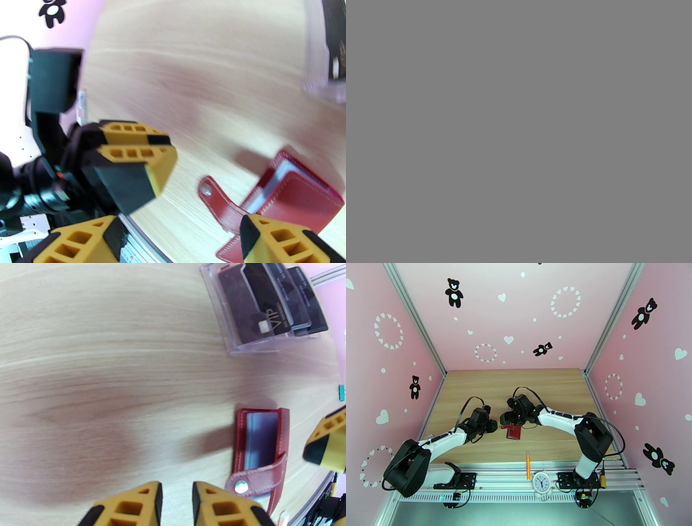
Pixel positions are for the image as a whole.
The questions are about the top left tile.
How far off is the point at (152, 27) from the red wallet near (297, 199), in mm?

around 279 mm

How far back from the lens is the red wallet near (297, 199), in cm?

around 11.7 cm

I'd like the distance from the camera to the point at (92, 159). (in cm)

around 11.7 cm

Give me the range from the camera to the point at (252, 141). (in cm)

around 15.4 cm

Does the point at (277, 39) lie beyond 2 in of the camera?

yep

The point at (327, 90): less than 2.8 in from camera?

nope

